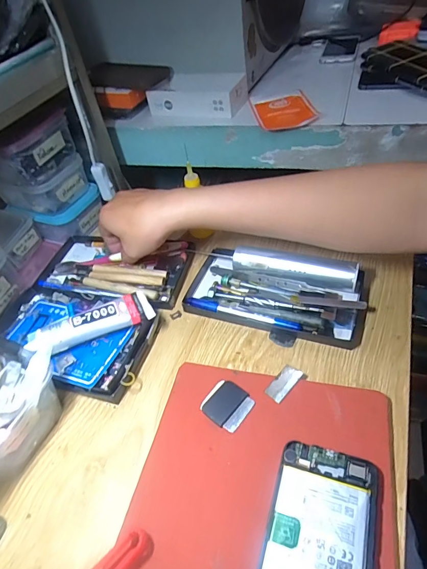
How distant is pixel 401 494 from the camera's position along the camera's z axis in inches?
11.31

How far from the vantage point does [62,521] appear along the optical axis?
0.309m

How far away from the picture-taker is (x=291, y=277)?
438 mm

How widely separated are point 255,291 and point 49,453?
0.882ft

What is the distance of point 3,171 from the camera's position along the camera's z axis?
0.531m

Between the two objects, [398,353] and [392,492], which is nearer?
[392,492]

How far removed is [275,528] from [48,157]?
53.3 centimetres

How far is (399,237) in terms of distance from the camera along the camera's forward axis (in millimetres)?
342

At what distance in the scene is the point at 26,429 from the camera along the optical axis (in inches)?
12.69

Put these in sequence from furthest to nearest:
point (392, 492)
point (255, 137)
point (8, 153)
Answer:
point (255, 137)
point (8, 153)
point (392, 492)

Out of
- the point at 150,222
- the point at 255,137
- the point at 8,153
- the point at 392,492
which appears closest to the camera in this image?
the point at 392,492

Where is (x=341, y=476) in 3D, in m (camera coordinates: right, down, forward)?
(0.099, 0.149, 0.292)

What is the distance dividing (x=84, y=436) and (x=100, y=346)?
89 mm

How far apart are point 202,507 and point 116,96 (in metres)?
0.588

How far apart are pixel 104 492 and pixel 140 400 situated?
0.087m

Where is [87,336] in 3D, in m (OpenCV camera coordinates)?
(-0.131, 0.054, 0.390)

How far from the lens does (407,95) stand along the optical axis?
54.6 centimetres

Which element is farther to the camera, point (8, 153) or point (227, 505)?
point (8, 153)

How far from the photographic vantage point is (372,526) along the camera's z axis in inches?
10.50

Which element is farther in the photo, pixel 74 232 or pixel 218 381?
pixel 74 232

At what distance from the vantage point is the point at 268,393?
354mm

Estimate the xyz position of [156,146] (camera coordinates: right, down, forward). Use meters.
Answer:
(-0.097, -0.234, 0.638)

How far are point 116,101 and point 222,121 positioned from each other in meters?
0.177
